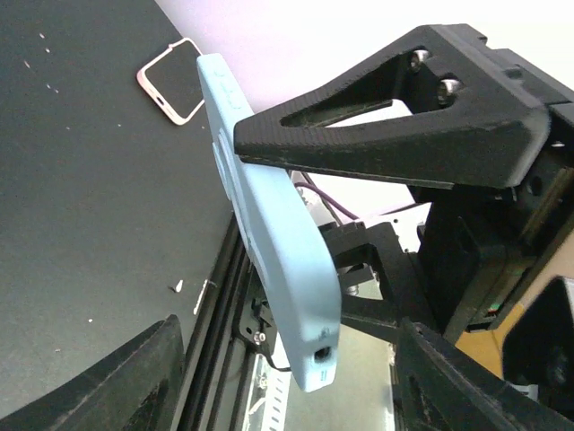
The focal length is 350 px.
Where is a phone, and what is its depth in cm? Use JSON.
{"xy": [168, 78], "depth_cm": 42.9}
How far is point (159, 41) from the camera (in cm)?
45.5
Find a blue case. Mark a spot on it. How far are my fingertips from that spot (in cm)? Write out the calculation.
Where the fingertips would meet: at (290, 339), depth: about 9.6 cm
Blue case: at (288, 251), depth: about 8.4 cm
Forward = object depth - fingertip depth = 8.4 - 9.6 = -1.2 cm
Right of the fingertips: about -0.1 cm
Down from the fingertips: about -2.5 cm
Distance = sqrt(forward^2 + right^2 + down^2) = sqrt((-1.2)^2 + (-0.1)^2 + (-2.5)^2) = 2.8 cm
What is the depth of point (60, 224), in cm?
27.2
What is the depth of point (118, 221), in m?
0.318
